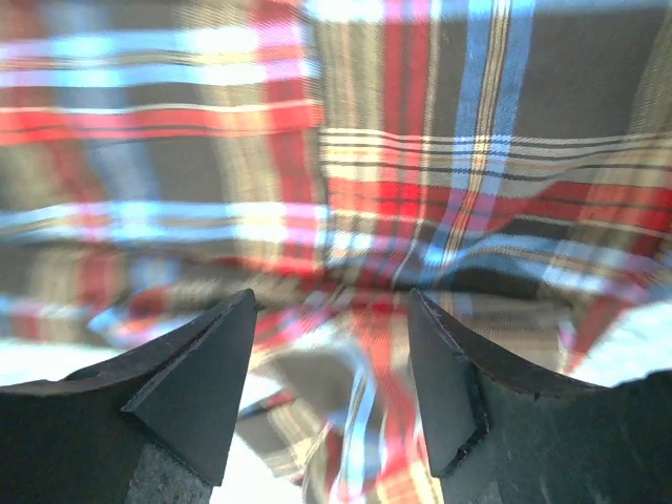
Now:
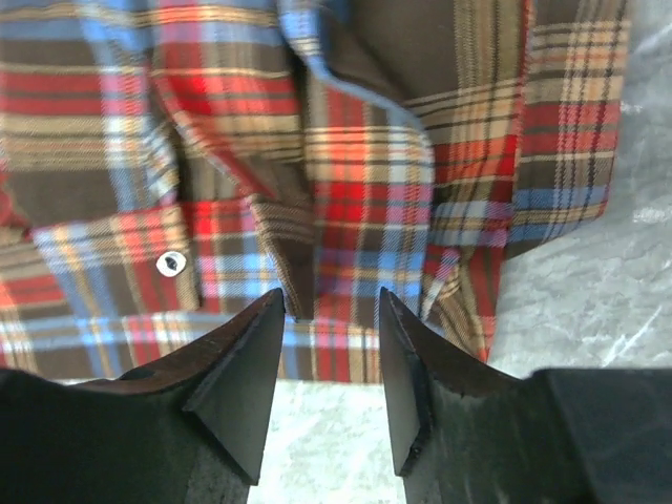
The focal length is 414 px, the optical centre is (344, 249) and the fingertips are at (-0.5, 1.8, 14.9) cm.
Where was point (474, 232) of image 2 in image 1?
[603, 280]
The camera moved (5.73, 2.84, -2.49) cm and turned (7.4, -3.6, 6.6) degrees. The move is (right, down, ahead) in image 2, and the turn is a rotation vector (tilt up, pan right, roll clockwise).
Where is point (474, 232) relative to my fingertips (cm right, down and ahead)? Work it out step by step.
Match in image 1: (603, 280)
Lens distortion: small
Corrected for the turn = (603, 280) rotated by (-7.4, 3.6, -6.6) degrees = (650, 303)
Shift in x = 650 − 474 = 176 px
Pixels from centre = 650 − 344 = 306 px
Depth = (focal length × move right − pixels from centre × move ahead) ÷ shift = (414 × 5.73 − 306 × (-2.49)) ÷ 176 = (2372.22 − (-761.94)) ÷ 176 = 3134.16 ÷ 176 = 17.8 cm
Right of the camera = (x − centre x) × depth ÷ focal length = (474 − 344) × 17.8 ÷ 414 = 5.6 cm
Down from the camera = (y − centre y) × depth ÷ focal length = (232 − 249) × 17.8 ÷ 414 = -0.7 cm
Offset = (right, down, depth) − fingertips = (5.6, -0.7, 17.8) − (-0.5, 1.8, 14.9) = (6.1, -2.5, 2.9) cm
Would the fingertips close on that exact spot? no
